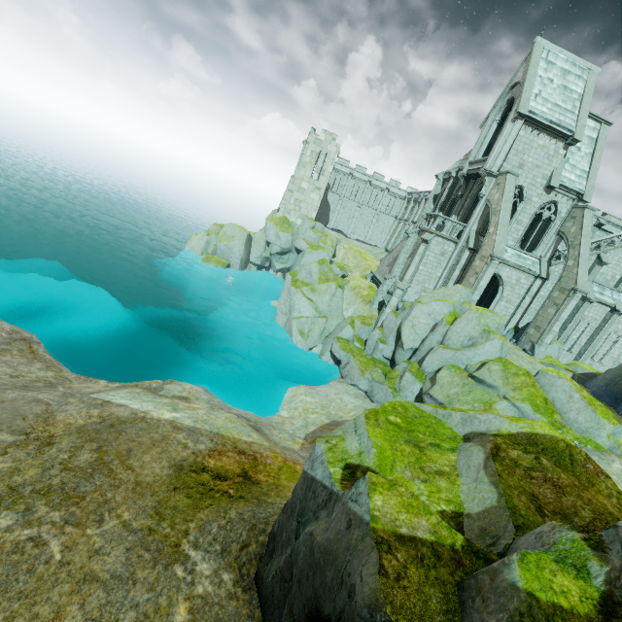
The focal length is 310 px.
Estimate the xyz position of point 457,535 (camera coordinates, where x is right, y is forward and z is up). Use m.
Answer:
(1.69, 3.59, -2.60)

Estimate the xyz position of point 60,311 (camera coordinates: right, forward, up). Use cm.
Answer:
(-1728, 2147, -3)

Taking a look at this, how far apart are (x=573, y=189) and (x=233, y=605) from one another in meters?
32.4

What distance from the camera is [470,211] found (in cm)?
2795

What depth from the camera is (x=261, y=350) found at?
92.4ft

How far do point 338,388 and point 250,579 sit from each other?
1568cm

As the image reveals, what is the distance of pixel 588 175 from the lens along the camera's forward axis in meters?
24.6

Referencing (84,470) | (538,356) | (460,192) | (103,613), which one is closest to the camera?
(103,613)

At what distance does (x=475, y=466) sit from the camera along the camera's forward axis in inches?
206

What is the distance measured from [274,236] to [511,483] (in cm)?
4298

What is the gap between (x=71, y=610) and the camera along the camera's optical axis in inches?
217

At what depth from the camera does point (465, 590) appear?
301cm

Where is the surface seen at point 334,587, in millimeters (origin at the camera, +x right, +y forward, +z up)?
(256, 3342, -2971)

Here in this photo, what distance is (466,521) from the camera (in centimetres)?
446

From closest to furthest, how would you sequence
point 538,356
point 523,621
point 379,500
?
point 523,621 → point 379,500 → point 538,356

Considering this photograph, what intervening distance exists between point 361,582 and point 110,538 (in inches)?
251

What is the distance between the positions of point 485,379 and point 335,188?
50.5 meters

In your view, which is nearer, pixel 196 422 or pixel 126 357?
pixel 196 422

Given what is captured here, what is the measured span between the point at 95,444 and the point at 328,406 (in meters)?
13.2

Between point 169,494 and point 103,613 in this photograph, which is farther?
point 169,494

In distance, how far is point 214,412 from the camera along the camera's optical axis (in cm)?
1214

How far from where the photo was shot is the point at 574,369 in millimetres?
24203

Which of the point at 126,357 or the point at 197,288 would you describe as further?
the point at 197,288
